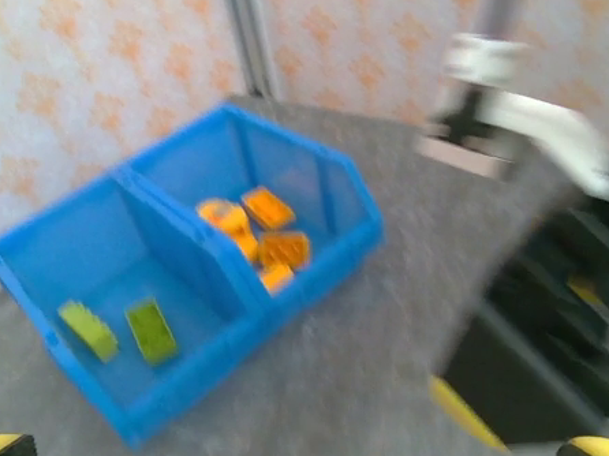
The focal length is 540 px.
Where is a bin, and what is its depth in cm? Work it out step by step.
Position in the image: (187, 391)
Edge pixels: (49, 354), (331, 147)
Size in pixels = √((331 − 49)² + (354 − 147)²) = 350 px
Physical size ≈ 30.9 cm
Depth = focal length × physical size / size in pixels = 540 × 30.9 / 350 = 47.7 cm
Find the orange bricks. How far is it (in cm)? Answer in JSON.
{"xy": [269, 208], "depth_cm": 61.0}
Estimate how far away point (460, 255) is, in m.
0.543
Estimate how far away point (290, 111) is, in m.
0.804
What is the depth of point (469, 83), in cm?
20.0
